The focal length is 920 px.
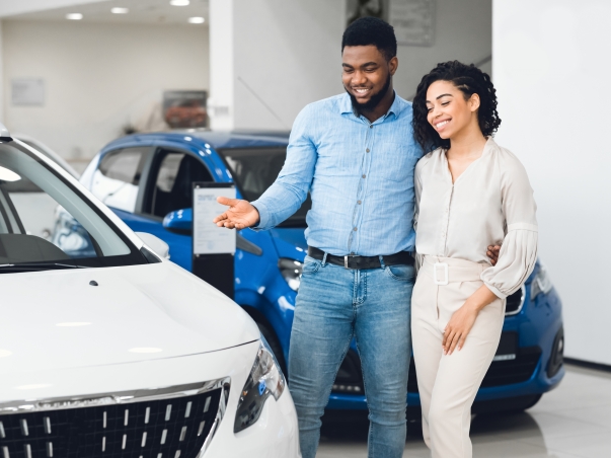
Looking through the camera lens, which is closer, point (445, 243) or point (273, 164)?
point (445, 243)

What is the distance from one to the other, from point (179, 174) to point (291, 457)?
9.67 ft

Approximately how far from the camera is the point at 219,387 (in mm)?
2099

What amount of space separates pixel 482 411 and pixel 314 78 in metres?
6.07

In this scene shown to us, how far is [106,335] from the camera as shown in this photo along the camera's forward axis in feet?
6.82

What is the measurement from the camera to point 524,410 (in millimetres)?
4747

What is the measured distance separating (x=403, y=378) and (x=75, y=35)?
14.5 metres

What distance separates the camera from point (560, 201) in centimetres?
583

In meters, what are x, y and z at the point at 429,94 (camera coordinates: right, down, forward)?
(0.37, -0.40, 2.73)

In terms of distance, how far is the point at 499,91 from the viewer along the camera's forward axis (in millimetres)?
6114

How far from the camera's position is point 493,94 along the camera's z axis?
109 inches

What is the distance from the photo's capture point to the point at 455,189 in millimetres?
2672

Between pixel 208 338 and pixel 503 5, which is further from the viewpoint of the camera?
pixel 503 5

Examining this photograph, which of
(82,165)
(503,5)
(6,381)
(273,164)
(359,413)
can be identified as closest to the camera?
(6,381)

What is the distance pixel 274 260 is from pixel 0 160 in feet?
4.61

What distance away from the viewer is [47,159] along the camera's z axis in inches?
121

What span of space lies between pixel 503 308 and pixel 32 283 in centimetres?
133

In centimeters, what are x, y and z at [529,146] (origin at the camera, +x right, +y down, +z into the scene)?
(145, -54, 596)

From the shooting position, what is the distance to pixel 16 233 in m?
2.88

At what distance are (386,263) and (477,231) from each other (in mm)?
335

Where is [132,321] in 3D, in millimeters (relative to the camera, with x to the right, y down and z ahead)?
(-413, 221, 2188)

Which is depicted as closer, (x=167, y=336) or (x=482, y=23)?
(x=167, y=336)

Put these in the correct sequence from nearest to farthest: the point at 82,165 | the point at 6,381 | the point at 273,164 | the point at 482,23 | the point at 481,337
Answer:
the point at 6,381, the point at 481,337, the point at 273,164, the point at 482,23, the point at 82,165
